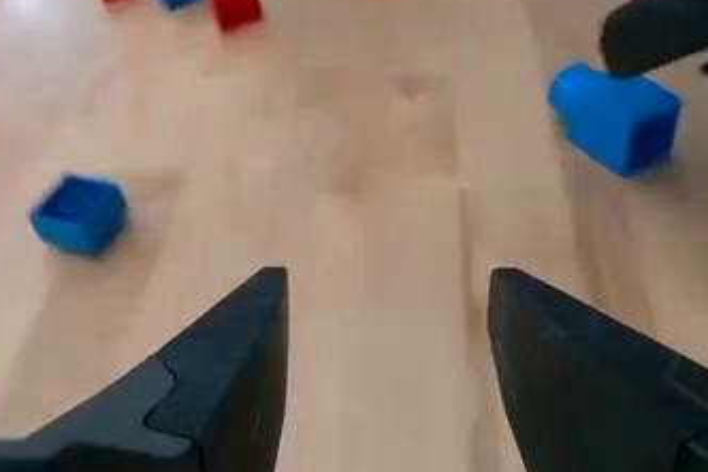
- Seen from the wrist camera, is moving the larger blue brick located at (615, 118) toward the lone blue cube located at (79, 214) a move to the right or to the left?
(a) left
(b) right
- a
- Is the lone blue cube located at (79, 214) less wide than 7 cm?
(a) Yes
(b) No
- a
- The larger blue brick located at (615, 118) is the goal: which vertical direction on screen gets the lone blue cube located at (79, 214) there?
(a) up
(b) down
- a
